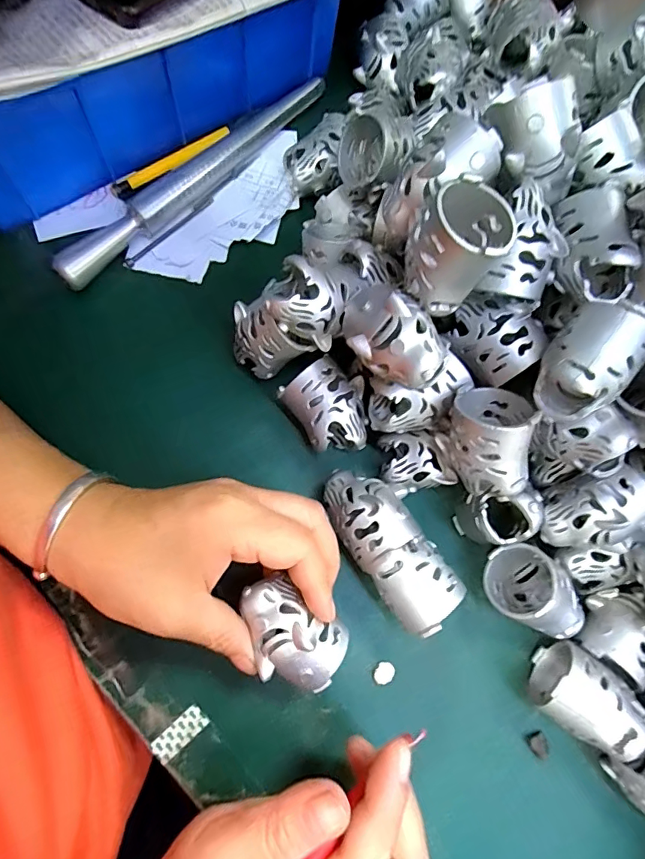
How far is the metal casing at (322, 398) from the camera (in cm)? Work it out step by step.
Opposite edges: (302, 370), (360, 450)
True span ≈ 5.7 cm
Span in the image = √((360 - 302)² + (450 - 370)²) = 99 px
Focal length ≈ 470 px
Distance = focal length · true span / span in the image = 470 · 5.7 / 99 = 27.1 cm
